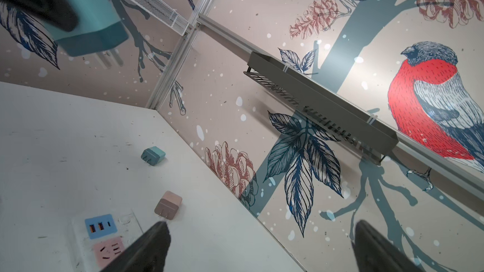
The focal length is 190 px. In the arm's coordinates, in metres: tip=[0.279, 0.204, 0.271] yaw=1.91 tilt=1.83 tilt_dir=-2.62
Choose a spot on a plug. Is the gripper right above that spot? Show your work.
Plug: at (88, 17)
Spot straight below the gripper: below the image
Offset right in the image ≈ -0.156 m
Offset up in the image ≈ 0.049 m
Image right, in the arm's axes = (cos(yaw), sin(yaw)) = (cos(1.91), sin(1.91)) = (-0.333, 0.943)
Image up, in the arm's axes = (-sin(yaw), cos(yaw)) = (-0.943, -0.333)
Move = offset right × image right + offset up × image up = -0.156 × (-0.333, 0.943) + 0.049 × (-0.943, -0.333) = (0.006, -0.163) m
Goal = tip + move = (0.279, 0.204) + (0.006, -0.163) = (0.285, 0.041) m
Distance to move = √(0.006² + (-0.163)²) = 0.163 m
Lined up (within 0.02 m)? 0.163 ≥ 0.02, so no
